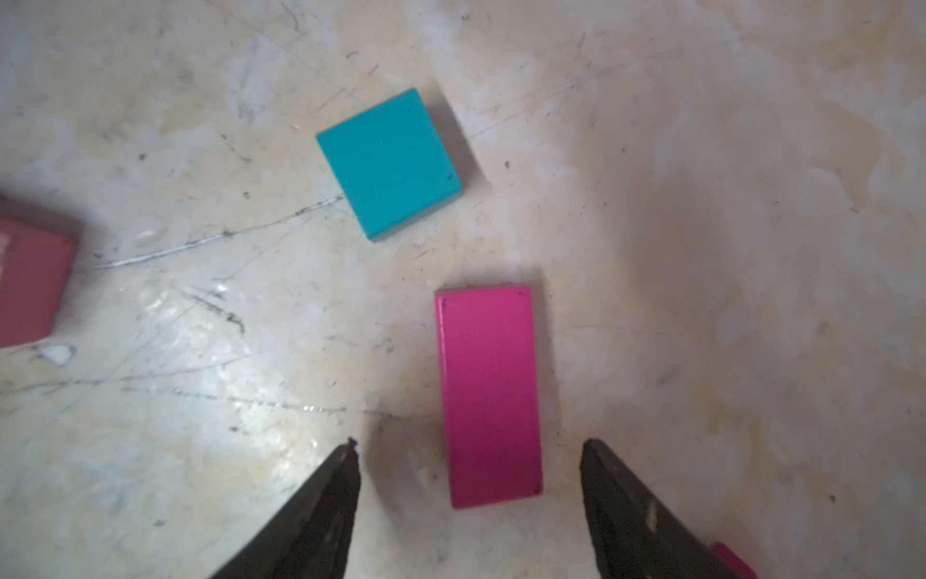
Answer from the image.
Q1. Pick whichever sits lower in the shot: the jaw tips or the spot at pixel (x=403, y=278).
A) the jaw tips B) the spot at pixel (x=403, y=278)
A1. A

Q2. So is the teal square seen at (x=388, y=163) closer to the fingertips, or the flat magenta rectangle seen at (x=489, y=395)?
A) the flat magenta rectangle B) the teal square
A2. A

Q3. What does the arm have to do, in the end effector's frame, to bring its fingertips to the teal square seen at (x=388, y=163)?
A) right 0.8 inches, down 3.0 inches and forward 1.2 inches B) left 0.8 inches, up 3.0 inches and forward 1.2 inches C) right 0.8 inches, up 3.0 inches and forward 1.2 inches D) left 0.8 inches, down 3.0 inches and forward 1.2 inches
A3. B

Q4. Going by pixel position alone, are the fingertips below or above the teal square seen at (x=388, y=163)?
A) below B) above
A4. A

